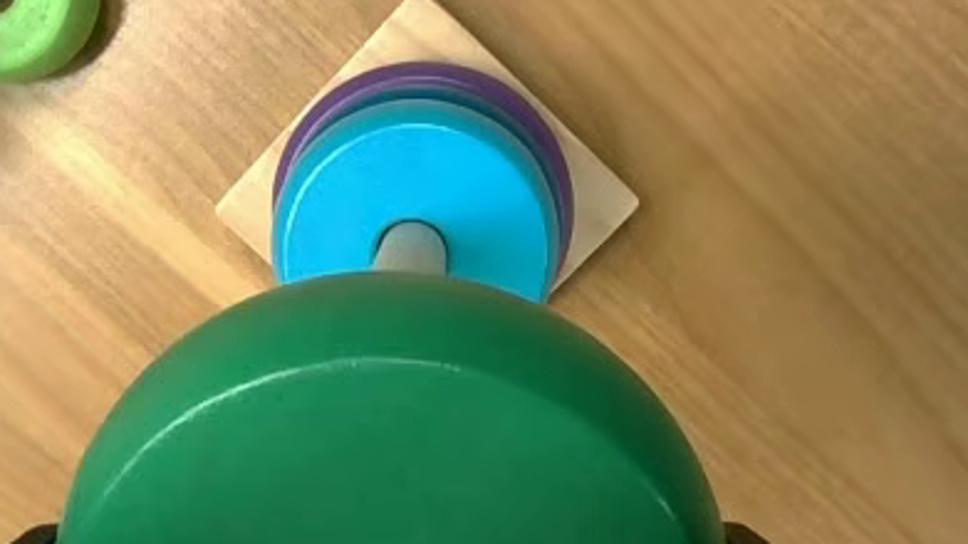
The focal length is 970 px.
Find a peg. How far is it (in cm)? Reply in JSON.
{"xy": [409, 248], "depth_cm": 19.5}
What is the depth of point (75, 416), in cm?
30.5
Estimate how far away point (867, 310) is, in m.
0.280
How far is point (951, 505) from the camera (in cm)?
29.1
